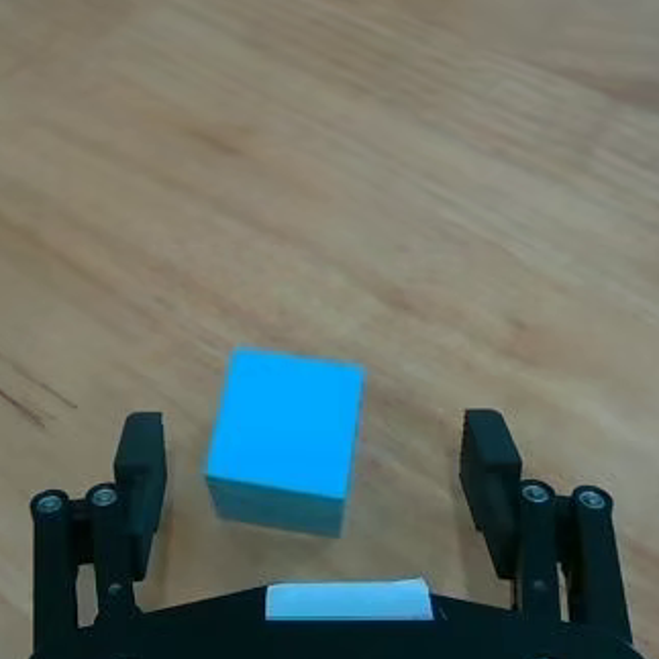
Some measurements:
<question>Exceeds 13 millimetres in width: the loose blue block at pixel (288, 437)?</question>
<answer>yes</answer>
